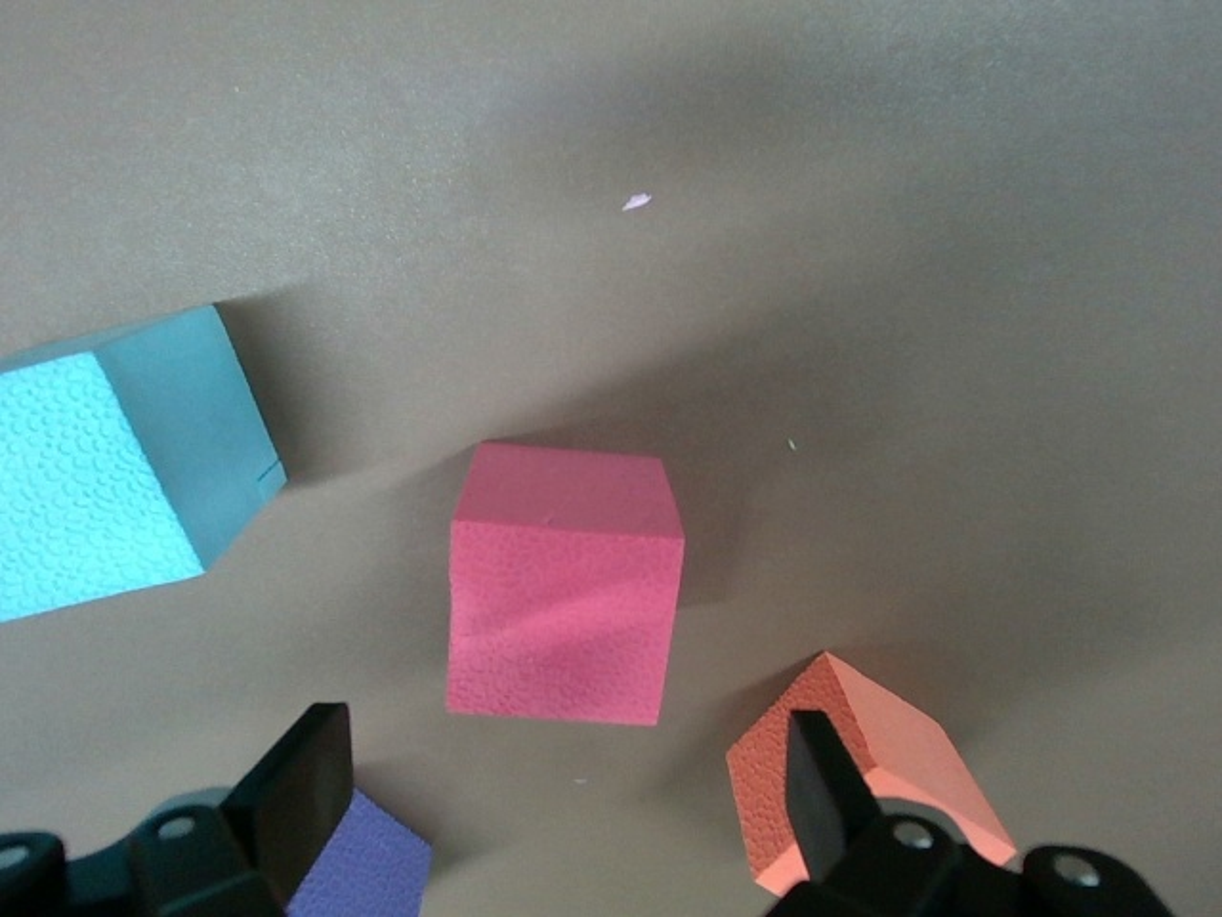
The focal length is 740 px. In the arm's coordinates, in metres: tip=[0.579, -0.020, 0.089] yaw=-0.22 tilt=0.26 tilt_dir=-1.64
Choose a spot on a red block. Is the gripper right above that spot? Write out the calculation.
Red block: pixel (562, 610)
Going straight down, the gripper lands at: (572, 650)
Error right in the image ≈ -0.002 m
Error up in the image ≈ 0.013 m
Image right, in the arm's axes = (cos(yaw), sin(yaw)) = (cos(-0.22), sin(-0.22)) = (0.976, -0.218)
Image up, in the arm's axes = (-sin(yaw), cos(yaw)) = (0.218, 0.976)
Move = error right * image right + error up * image up = -0.002 * (0.976, -0.218) + 0.013 * (0.218, 0.976) = (0.001, 0.013) m
Target = tip + move = (0.579, -0.020) + (0.001, 0.013) = (0.580, -0.007) m
Distance to move = sqrt(0.001^2 + 0.013^2) = 0.013 m
Lined up (within 0.02 m)? 0.013 < 0.02, so yes
